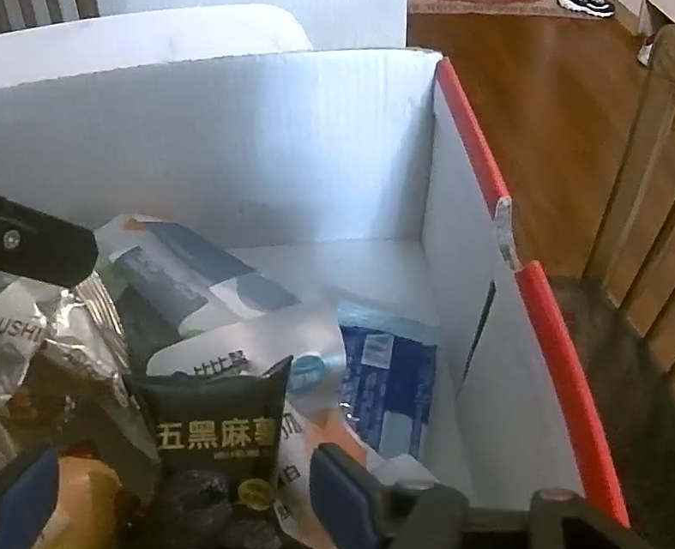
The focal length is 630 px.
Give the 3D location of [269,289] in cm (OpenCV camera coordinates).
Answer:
(-2.8, 0.6, 26.8)

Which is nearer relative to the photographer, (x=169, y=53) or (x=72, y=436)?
(x=72, y=436)

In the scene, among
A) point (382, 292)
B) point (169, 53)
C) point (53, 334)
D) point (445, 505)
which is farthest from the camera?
point (169, 53)

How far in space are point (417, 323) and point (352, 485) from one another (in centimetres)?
18.9

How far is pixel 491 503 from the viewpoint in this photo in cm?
21.8

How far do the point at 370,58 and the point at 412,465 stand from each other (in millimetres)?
163

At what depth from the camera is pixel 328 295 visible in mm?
311

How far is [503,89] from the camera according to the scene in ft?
6.241

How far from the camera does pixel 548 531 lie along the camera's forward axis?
0.080 metres

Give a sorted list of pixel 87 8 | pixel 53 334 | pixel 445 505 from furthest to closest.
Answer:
pixel 87 8
pixel 53 334
pixel 445 505

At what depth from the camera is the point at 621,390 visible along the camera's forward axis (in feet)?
2.124

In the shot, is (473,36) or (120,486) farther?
(473,36)

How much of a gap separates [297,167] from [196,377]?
4.99 inches

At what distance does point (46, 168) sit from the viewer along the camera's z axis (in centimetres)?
27.9

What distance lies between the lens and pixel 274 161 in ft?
0.968

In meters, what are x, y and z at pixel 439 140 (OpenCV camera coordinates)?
(0.046, -0.058, 0.274)

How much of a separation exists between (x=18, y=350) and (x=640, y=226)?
158.3cm

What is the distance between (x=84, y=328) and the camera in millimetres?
209

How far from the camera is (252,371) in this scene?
220 millimetres

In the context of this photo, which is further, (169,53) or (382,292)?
(169,53)

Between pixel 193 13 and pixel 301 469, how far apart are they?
0.464 meters

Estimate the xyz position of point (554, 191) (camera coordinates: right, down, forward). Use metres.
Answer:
(0.569, -0.213, 1.585)

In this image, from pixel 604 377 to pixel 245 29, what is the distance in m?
0.506
